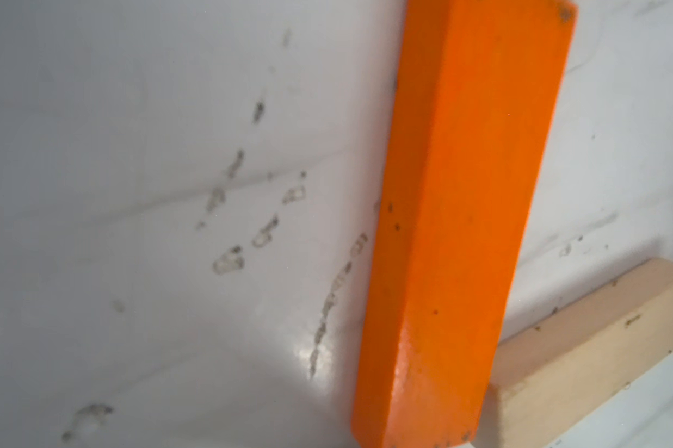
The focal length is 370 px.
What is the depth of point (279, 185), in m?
0.064
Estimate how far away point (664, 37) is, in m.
0.094
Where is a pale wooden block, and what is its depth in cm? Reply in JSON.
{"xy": [567, 362], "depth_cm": 9.8}
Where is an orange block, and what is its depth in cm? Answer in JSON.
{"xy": [487, 29], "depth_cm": 5.9}
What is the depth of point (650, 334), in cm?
11.4
